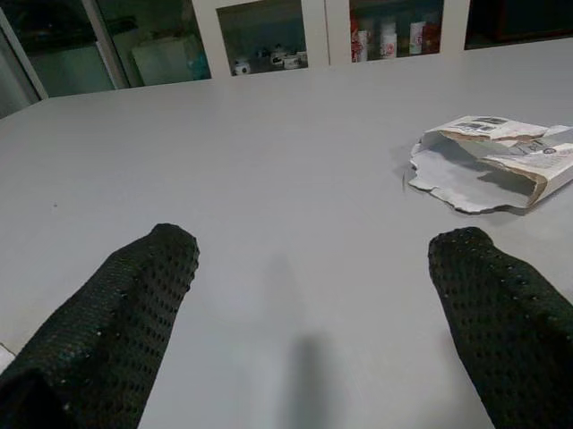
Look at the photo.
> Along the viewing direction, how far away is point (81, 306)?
6.3 centimetres
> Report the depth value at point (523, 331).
6.4 centimetres
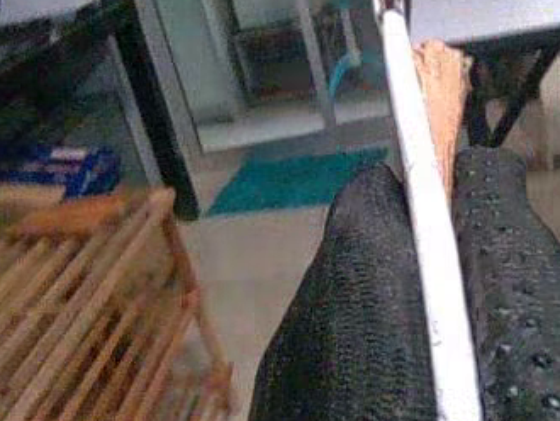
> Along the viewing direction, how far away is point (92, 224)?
107.9 centimetres
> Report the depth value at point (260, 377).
7.4 centimetres
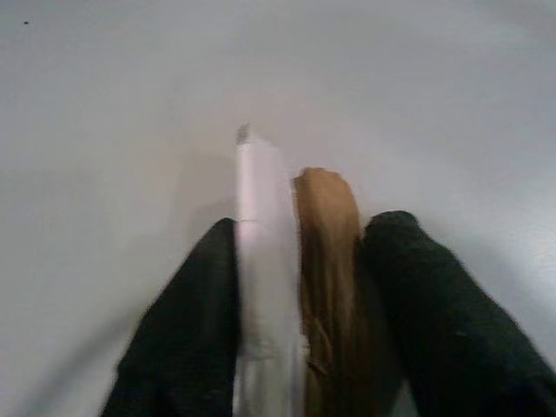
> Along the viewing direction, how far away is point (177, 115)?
14.9 centimetres
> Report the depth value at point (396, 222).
8.4 centimetres
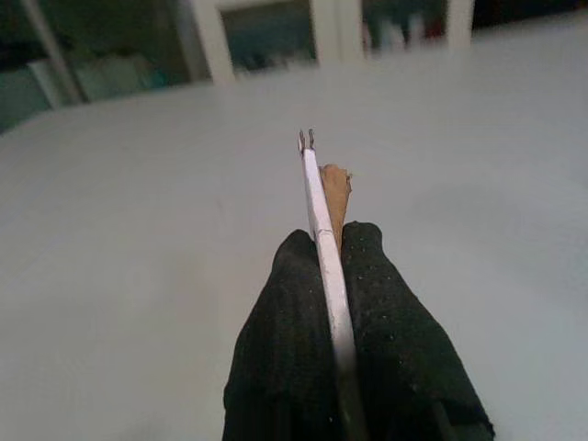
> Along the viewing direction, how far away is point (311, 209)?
9.9 centimetres
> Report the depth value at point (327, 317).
6.9 centimetres
